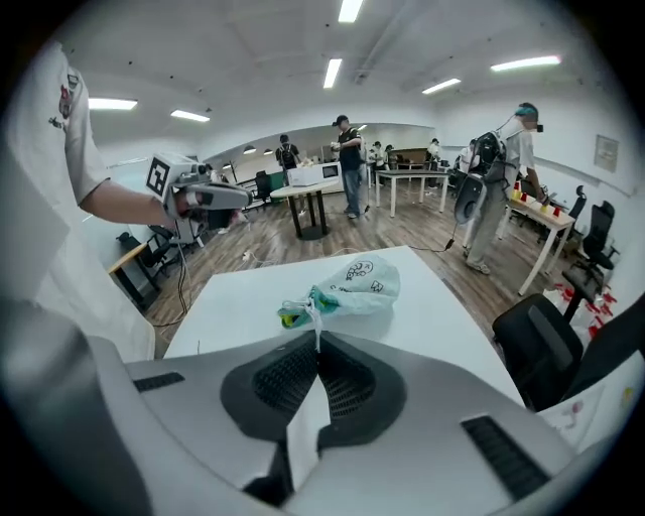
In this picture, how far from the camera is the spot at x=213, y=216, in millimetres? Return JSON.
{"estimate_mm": 256}

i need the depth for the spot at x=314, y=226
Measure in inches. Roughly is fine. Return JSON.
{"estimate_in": 107}

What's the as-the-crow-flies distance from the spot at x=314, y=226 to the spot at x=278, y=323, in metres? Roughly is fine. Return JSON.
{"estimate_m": 2.55}

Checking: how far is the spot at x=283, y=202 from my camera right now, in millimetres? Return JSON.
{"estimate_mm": 4986}

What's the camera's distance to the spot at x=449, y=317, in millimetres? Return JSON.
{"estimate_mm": 210}

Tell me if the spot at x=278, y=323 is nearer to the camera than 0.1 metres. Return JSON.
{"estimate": false}

